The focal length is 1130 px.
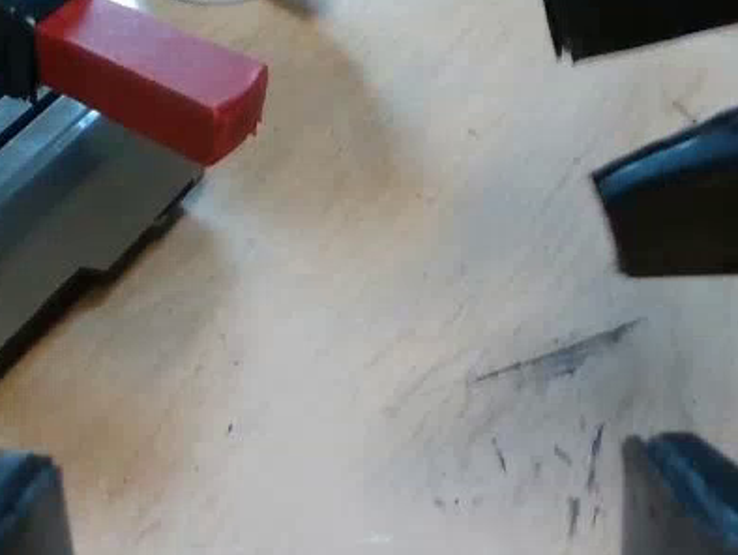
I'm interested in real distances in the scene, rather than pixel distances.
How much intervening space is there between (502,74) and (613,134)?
58 mm

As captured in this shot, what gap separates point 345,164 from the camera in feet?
1.492

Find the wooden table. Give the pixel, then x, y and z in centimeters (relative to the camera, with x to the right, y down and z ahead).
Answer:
(454, 360), at (2.9, 2.8, 38.5)

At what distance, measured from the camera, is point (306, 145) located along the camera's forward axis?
0.461 m

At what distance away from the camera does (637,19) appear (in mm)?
237

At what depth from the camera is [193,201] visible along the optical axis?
431mm

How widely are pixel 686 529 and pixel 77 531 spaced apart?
0.837ft

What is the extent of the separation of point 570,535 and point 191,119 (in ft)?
0.596

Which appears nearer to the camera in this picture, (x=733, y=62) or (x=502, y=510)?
(x=502, y=510)

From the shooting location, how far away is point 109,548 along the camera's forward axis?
12.70 inches

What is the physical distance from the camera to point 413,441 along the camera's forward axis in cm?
36.0

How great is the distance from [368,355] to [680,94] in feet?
0.701

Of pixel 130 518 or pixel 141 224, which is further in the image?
pixel 141 224

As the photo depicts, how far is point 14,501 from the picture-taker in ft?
0.329

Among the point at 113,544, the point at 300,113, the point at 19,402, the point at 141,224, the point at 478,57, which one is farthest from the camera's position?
the point at 478,57

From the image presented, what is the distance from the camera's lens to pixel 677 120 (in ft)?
1.619

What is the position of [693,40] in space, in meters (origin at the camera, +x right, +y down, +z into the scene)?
(0.151, -0.111, 0.540)

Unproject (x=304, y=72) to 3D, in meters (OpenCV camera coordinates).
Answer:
(-0.028, -0.090, 0.497)
